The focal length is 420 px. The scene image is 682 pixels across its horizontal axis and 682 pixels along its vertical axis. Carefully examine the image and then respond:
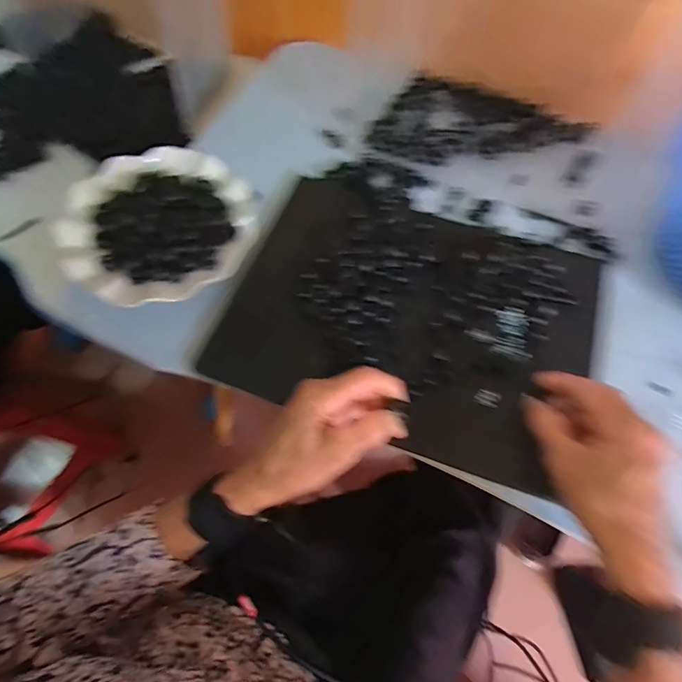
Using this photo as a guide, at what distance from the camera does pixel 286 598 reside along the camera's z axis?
43.0 cm

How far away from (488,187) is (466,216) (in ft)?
0.155

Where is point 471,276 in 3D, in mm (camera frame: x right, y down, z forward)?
(126, -62, 403)

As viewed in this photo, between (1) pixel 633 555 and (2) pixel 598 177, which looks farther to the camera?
(2) pixel 598 177

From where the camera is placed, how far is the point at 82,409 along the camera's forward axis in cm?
85.3

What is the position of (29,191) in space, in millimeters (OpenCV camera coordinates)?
(-420, -202, 562)

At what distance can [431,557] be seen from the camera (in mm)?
428

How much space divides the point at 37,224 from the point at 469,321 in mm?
503

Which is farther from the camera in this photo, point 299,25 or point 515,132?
point 299,25

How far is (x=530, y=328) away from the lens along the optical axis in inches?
14.94

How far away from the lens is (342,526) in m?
0.507

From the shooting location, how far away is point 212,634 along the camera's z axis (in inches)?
13.15

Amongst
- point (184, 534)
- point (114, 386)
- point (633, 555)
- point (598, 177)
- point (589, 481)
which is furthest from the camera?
point (114, 386)

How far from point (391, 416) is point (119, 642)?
269mm

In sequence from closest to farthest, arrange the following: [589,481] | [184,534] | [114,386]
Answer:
[589,481], [184,534], [114,386]

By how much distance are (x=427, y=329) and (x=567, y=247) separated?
0.595 ft

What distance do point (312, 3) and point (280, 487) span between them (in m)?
0.656

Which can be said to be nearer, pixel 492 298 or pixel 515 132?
pixel 492 298

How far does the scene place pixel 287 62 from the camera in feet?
1.624

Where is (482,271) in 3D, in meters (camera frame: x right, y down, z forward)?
(0.137, -0.067, 0.403)

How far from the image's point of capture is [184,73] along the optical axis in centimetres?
54.9

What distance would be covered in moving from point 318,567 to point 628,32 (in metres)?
0.658

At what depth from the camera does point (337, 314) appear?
386 mm
